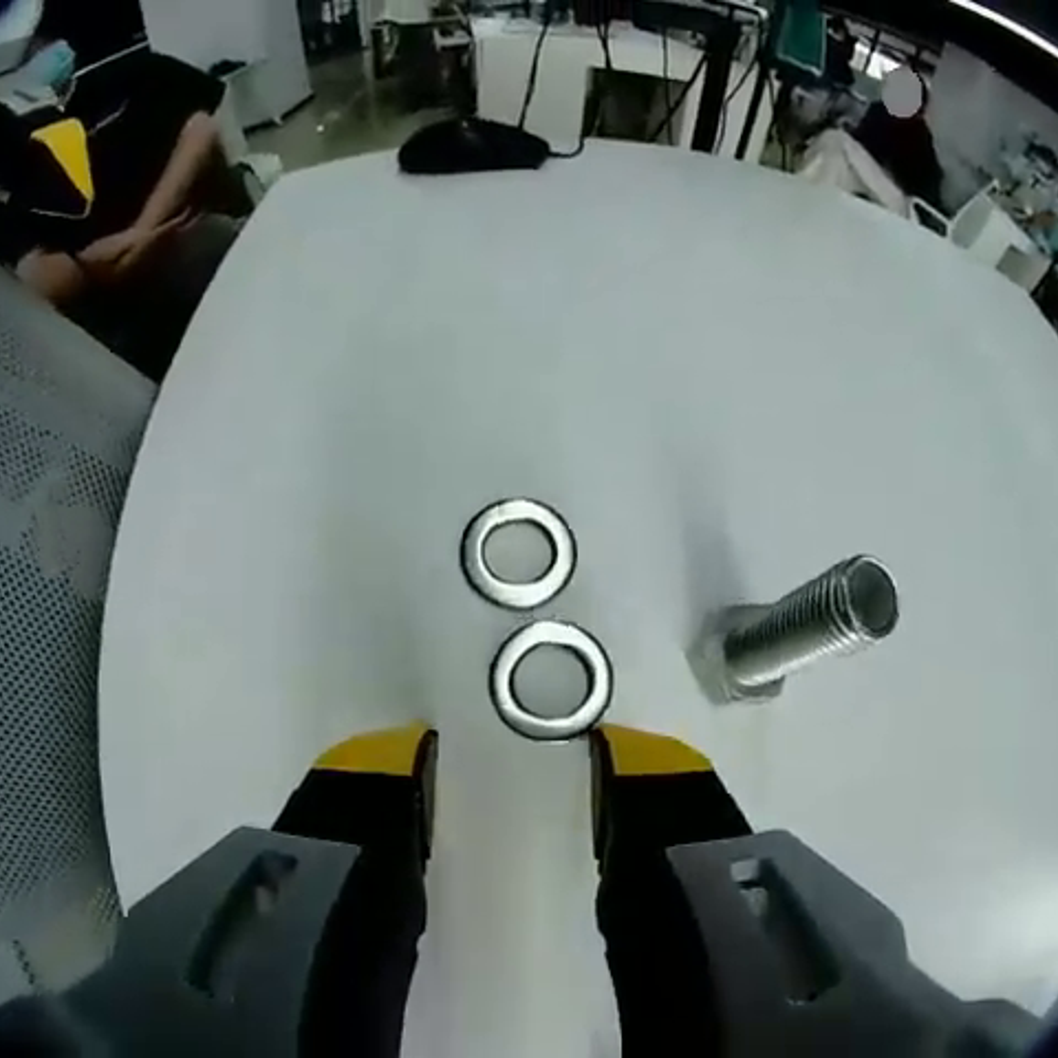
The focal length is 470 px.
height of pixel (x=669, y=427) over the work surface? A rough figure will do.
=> 0 cm.
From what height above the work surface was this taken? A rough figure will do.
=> 14 cm.
